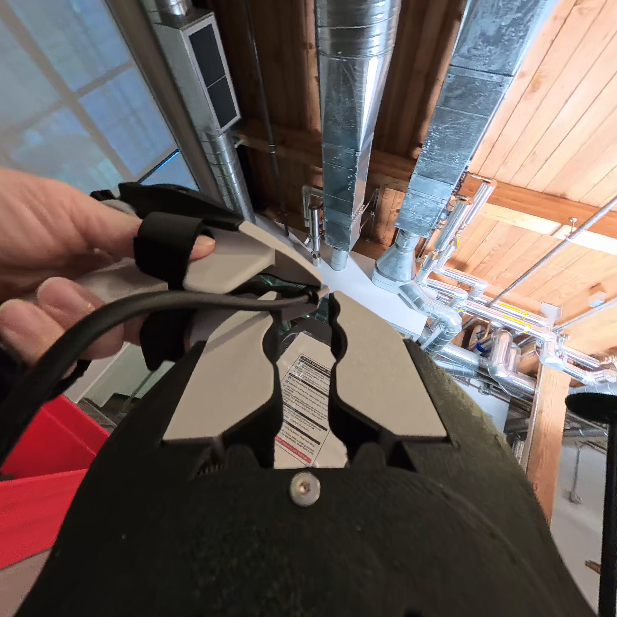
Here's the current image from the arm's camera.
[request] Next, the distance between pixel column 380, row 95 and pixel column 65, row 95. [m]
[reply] 2.43m
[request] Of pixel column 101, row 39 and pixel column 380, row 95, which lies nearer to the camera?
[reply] Pixel column 380, row 95
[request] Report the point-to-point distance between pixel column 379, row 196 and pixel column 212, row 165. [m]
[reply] 1.84m
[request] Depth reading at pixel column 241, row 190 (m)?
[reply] 3.05m
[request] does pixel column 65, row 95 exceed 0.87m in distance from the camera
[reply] Yes
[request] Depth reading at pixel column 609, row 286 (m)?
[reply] 2.37m
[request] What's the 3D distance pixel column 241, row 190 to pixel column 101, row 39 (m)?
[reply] 1.52m
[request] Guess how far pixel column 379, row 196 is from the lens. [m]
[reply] 2.94m
